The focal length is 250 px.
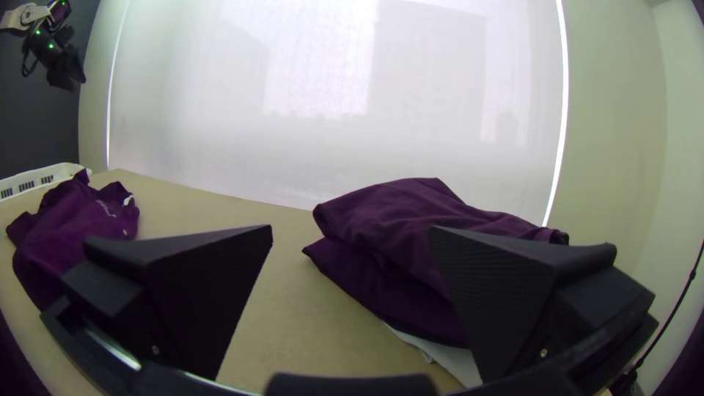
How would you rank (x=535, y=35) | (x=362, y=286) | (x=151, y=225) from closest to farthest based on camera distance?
(x=362, y=286), (x=151, y=225), (x=535, y=35)

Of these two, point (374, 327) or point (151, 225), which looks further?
point (151, 225)

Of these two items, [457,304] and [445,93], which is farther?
[445,93]

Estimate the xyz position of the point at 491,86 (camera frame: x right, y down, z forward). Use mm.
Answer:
(386, -226, 597)

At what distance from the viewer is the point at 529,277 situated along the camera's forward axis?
0.044 metres

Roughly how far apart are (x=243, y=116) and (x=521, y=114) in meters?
0.818

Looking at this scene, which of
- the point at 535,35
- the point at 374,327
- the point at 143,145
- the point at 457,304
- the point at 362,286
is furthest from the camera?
the point at 143,145

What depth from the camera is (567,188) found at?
1.974 feet

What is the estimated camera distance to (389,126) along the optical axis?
2.125 ft

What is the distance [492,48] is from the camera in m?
0.577

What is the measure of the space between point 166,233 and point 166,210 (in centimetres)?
11.3

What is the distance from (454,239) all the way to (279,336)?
0.218 metres

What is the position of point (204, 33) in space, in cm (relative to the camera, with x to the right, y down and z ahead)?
(-50.4, -46.1, 66.1)

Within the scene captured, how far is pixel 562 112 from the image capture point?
0.573 metres

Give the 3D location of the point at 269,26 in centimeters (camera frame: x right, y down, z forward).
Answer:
(-24.9, -42.4, 63.9)

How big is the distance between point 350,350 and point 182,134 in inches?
32.91

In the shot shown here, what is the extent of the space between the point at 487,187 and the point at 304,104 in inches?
22.06

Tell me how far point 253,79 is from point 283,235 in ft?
1.571

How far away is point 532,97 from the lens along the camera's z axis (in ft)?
1.914

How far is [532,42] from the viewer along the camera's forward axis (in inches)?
21.70

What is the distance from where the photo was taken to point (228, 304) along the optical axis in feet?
0.223

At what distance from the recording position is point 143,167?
766 mm
